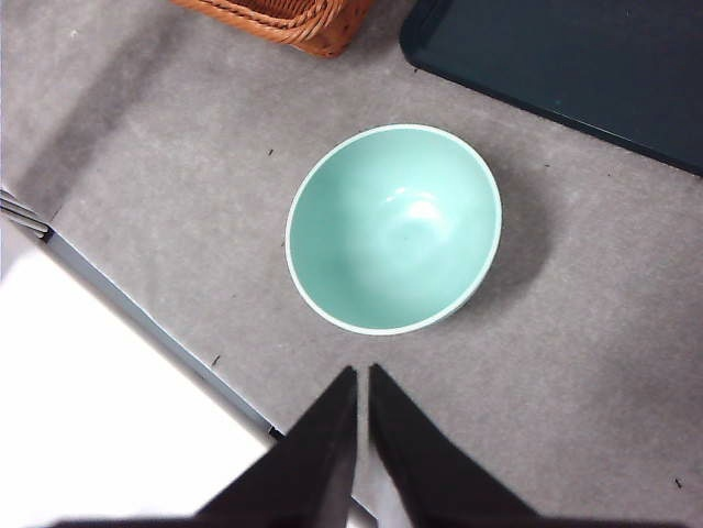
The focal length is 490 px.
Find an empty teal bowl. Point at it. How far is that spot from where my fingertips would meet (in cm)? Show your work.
Where the fingertips would meet: at (364, 381), depth: about 12.3 cm
Empty teal bowl: at (393, 228), depth: about 32.0 cm
Ahead = object depth - fingertip depth = 32.0 - 12.3 = 19.7 cm
Right of the fingertips: about 2.1 cm
Down from the fingertips: about -5.2 cm
Straight-line distance = sqrt(ahead^2 + right^2 + down^2) = sqrt(19.7^2 + 2.1^2 + (-5.2)^2) = 20.5 cm
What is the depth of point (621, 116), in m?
0.292
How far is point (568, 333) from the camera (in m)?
0.272
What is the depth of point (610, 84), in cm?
30.1
